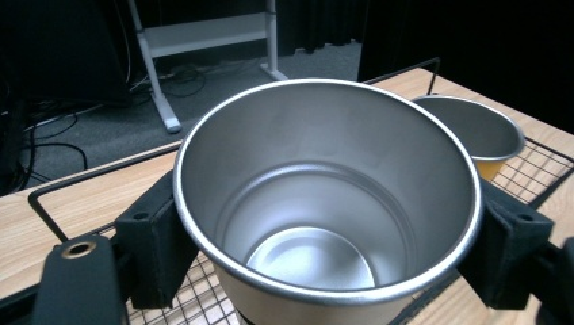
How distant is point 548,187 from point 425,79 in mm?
316

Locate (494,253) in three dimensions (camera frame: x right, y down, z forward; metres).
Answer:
(0.046, 0.020, 0.064)

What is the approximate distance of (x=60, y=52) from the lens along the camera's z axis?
1.267m

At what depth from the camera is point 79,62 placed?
1.290 metres

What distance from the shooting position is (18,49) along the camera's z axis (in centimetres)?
129.0

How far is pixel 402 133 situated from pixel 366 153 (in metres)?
0.016

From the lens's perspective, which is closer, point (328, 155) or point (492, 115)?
point (328, 155)

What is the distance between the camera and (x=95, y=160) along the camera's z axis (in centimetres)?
129.7

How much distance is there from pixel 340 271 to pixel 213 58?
213.8 centimetres

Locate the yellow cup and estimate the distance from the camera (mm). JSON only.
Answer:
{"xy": [474, 127], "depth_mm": 247}

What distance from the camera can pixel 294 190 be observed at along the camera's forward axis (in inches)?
4.68

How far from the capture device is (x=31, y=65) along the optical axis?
1.335 metres

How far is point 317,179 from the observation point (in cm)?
11.8

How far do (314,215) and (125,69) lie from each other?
190.2 cm

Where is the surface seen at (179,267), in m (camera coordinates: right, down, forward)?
(-0.027, 0.026, 0.073)

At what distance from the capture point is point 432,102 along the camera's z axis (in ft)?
0.828

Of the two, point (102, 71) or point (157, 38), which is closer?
point (102, 71)

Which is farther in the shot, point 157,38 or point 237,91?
point 237,91
